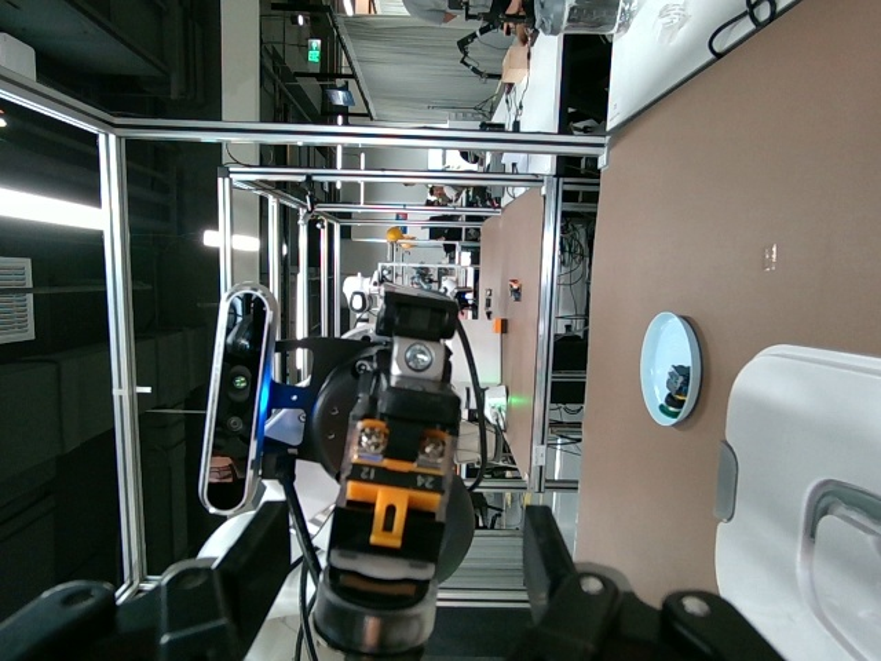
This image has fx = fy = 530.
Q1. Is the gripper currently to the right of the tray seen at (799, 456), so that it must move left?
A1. No.

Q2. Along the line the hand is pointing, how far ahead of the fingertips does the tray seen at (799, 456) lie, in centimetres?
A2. The tray seen at (799, 456) is 17.5 centimetres ahead.

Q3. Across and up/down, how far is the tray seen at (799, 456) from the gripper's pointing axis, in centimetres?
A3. It's 24.5 centimetres to the right and 4.2 centimetres down in the gripper's frame.

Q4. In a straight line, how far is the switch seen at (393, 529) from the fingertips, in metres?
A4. About 0.042 metres from the switch seen at (393, 529).

